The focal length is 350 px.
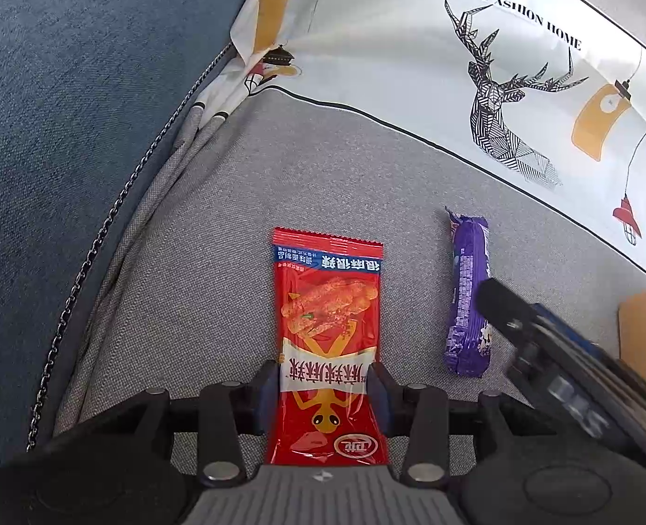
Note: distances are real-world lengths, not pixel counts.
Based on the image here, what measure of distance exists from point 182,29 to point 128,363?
7.00 inches

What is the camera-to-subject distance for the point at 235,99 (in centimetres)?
25.0

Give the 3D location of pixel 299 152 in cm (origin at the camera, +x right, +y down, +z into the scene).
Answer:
(-1.6, -7.6, 23.3)

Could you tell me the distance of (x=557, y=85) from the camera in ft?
0.97

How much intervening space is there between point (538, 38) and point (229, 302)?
38.9cm

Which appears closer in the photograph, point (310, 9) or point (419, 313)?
point (419, 313)

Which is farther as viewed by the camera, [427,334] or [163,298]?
[427,334]

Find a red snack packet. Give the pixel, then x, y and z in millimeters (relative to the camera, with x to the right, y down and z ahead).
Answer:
(328,348), at (2, 39, 156)

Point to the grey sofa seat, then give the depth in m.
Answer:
(204,273), 0.178 m

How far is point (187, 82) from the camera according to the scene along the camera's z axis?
18.9cm

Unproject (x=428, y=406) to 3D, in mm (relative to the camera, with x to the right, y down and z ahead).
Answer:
(29, 39, 86)

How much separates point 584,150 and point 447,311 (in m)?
0.33

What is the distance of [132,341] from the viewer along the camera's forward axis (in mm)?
150

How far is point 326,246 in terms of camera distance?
186mm

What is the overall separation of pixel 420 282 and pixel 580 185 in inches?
11.44

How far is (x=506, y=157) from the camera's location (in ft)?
0.99

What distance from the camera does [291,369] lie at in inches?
5.89

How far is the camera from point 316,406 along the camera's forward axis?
0.470 ft
